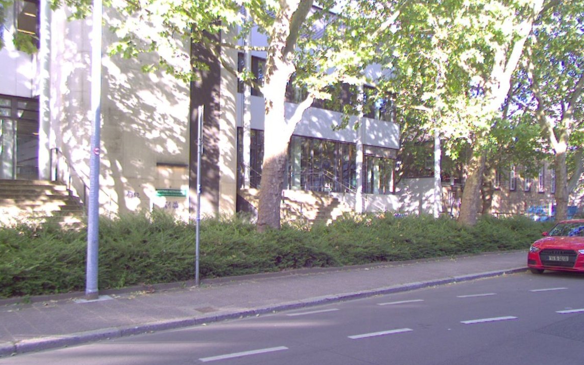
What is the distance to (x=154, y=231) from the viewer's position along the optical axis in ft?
33.2

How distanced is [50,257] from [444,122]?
12504 millimetres

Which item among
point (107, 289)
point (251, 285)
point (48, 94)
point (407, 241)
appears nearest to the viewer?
point (107, 289)

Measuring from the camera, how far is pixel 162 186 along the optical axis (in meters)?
17.7

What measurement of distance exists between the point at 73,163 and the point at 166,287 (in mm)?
9269

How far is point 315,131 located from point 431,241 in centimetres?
1557

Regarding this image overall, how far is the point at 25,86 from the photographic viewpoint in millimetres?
19123

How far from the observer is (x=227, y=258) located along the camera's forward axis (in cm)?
993

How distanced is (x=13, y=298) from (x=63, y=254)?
49.3 inches

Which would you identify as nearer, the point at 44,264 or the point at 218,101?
the point at 44,264

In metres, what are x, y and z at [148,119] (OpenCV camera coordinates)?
(-5.01, -2.11, 17.36)

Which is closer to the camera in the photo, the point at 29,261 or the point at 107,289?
the point at 29,261

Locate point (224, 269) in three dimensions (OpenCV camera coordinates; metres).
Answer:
(-1.33, 1.65, 9.80)

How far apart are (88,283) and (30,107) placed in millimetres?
16735

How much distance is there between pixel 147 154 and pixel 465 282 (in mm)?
11171

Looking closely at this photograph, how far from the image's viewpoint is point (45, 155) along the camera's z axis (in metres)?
15.9

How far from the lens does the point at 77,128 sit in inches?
641

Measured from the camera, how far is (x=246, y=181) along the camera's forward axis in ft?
70.3

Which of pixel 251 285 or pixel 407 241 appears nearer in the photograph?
pixel 251 285

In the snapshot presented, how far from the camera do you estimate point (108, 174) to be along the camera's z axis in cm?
1640

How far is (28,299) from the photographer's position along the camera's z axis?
286 inches

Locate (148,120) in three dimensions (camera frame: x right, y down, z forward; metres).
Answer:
(-5.01, -2.05, 17.37)

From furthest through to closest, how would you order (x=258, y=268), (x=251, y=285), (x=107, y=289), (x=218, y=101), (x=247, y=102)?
(x=247, y=102) > (x=218, y=101) > (x=258, y=268) > (x=251, y=285) > (x=107, y=289)
